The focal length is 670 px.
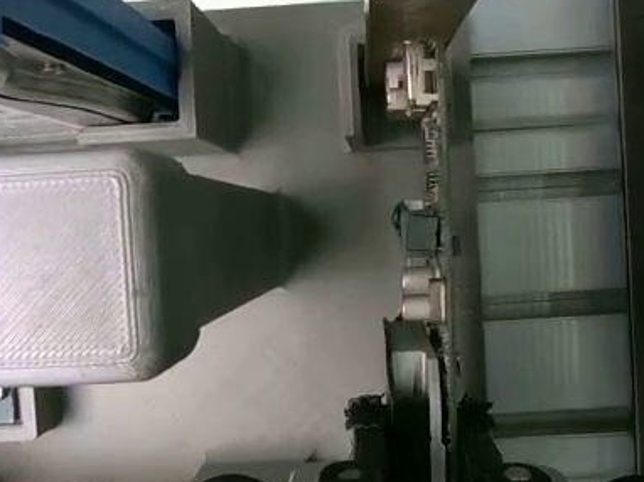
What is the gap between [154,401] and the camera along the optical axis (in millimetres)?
227

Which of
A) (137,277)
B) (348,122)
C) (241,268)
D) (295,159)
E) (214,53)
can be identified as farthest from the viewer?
(295,159)

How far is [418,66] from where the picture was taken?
0.15 m

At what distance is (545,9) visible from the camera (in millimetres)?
211

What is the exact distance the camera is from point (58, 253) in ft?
0.27

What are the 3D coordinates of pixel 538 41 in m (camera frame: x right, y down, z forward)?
(0.071, -0.066, 0.212)

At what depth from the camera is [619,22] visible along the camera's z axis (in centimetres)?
19.4

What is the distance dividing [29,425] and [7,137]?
0.296 ft

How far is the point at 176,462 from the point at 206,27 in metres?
0.14

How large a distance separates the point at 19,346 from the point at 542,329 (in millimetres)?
173

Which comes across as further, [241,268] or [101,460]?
[101,460]

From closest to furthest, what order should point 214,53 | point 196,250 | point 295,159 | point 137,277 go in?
point 137,277 → point 196,250 → point 214,53 → point 295,159

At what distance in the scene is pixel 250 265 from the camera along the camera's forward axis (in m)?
0.16

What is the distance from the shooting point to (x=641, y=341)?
0.20 m

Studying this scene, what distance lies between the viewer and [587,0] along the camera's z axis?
0.21 meters

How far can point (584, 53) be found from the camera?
0.21 metres

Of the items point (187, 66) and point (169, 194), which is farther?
point (187, 66)

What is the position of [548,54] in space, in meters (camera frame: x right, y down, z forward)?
(0.075, -0.061, 0.211)

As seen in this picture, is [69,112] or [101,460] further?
[101,460]

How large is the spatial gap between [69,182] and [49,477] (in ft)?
0.60

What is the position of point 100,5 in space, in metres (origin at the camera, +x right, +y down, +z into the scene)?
(-0.046, -0.049, 0.140)

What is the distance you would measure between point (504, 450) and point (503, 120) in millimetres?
110
